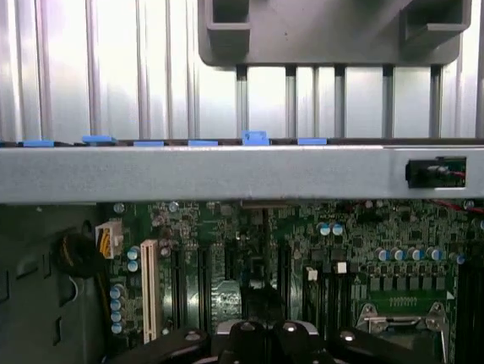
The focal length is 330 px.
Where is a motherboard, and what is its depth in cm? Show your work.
Pixel: (369, 265)
Edge pixels: (109, 275), (457, 281)
Size in the image = √((457 − 109)² + (281 − 275)²) = 348 px
Physical size ≈ 27.2 cm
Distance = focal length × physical size / size in the image = 330 × 27.2 / 348 = 25.8 cm
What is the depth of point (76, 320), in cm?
22.0
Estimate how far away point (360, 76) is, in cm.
26.7
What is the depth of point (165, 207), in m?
0.252
